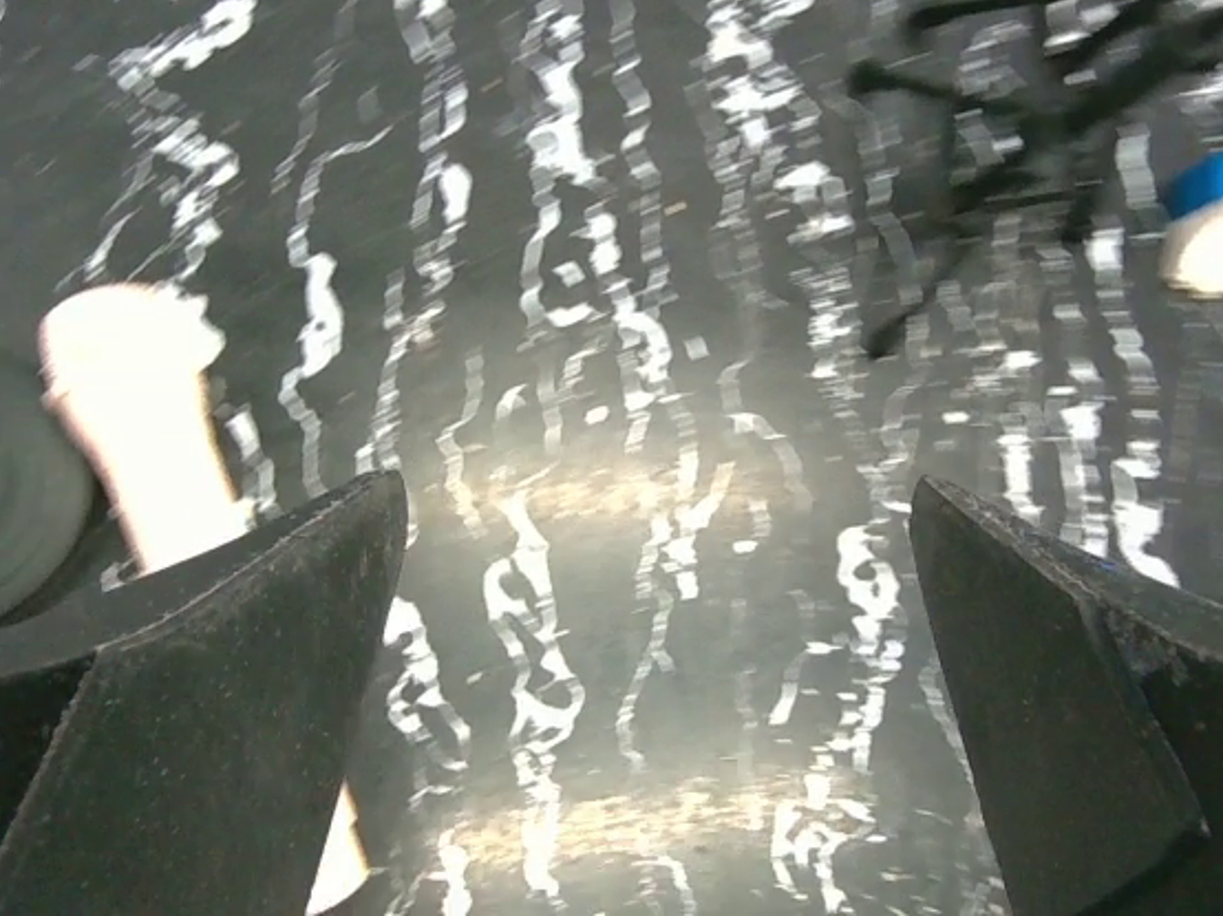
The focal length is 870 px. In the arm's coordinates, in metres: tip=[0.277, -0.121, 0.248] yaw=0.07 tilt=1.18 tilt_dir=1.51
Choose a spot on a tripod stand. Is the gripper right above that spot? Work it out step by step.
Tripod stand: pixel (1065, 120)
Where the gripper would land: (490, 583)
Error right in the picture ≈ 0.221 m
Error up in the picture ≈ 0.197 m
Picture right, in the arm's axes = (cos(yaw), sin(yaw)) = (cos(0.07), sin(0.07)) = (0.998, 0.070)
Picture up, in the arm's axes = (-sin(yaw), cos(yaw)) = (-0.070, 0.998)
Move = error right · picture right + error up · picture up = 0.221 · (0.998, 0.070) + 0.197 · (-0.070, 0.998) = (0.207, 0.212) m
Target = tip + move = (0.277, -0.121) + (0.207, 0.212) = (0.484, 0.091) m
Distance to move = √(0.207² + 0.212²) = 0.296 m
Lined up (within 0.02 m)? 0.296 ≥ 0.02, so no
